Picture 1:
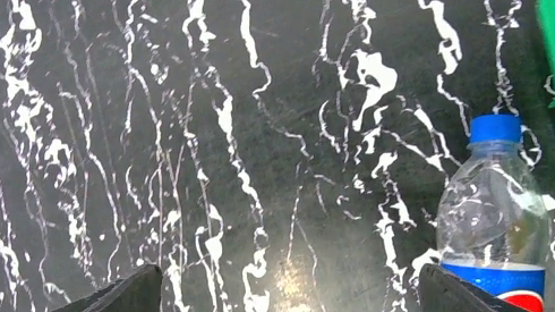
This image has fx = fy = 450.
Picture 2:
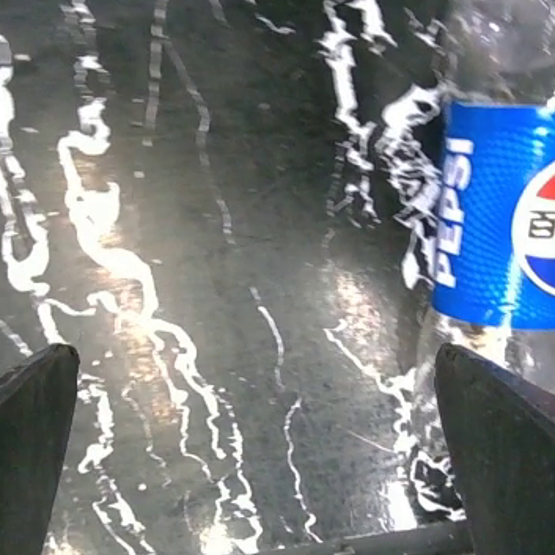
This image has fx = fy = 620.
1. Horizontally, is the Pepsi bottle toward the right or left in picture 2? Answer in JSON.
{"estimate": "right"}
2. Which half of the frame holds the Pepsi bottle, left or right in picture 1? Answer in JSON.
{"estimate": "right"}
